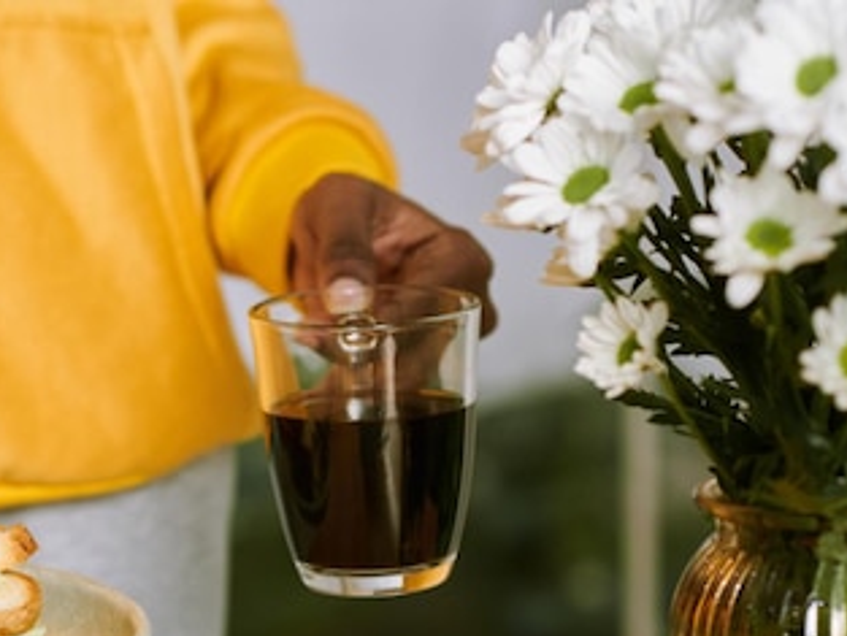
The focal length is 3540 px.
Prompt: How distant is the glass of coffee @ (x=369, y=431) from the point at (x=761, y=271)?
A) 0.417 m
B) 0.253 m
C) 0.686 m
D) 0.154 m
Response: B)

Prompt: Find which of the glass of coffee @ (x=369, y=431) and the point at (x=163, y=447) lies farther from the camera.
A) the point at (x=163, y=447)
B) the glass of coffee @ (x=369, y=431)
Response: A)

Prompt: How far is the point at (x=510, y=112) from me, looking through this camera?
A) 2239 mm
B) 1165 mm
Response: B)

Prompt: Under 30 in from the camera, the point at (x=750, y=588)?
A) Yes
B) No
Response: B)

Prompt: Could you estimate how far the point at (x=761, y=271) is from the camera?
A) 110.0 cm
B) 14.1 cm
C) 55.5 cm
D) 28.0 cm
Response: A)

